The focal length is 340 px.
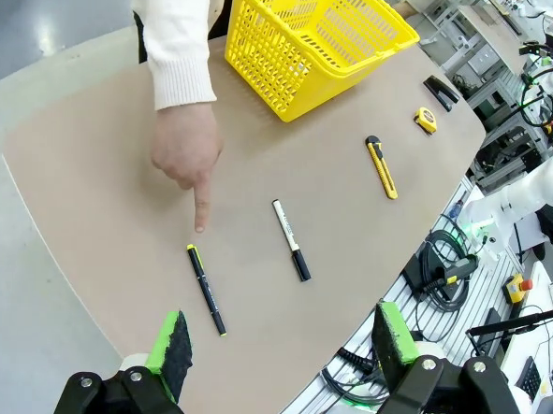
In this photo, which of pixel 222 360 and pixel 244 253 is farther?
pixel 244 253

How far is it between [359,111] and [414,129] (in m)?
0.176

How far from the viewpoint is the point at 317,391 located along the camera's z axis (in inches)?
23.21

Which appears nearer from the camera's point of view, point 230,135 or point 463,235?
point 230,135

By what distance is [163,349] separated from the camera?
0.109m

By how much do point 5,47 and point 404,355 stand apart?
223.1 cm

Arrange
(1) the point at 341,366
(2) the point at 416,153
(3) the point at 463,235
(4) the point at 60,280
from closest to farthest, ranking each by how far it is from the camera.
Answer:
(1) the point at 341,366
(2) the point at 416,153
(3) the point at 463,235
(4) the point at 60,280

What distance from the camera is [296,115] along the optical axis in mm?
589

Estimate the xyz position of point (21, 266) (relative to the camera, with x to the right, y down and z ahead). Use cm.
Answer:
(-102.0, 23.8, 106.6)

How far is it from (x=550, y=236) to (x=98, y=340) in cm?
262.2

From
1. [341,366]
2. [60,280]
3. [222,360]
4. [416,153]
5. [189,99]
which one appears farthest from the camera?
[60,280]

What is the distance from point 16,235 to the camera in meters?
1.098

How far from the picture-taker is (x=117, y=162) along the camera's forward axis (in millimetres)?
468

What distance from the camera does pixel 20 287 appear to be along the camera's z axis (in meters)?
1.036

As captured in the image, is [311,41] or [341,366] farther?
[311,41]

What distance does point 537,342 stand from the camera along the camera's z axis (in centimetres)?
84.1

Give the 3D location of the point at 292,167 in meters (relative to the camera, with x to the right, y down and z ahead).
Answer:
(0.028, -0.069, 0.589)

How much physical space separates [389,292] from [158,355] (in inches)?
28.96

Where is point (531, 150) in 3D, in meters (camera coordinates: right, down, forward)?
(1.844, -0.407, 1.926)

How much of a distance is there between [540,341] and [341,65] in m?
1.113

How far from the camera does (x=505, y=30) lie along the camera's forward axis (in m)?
2.206

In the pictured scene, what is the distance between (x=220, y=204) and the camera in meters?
0.510

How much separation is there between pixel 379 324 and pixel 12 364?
142.0cm
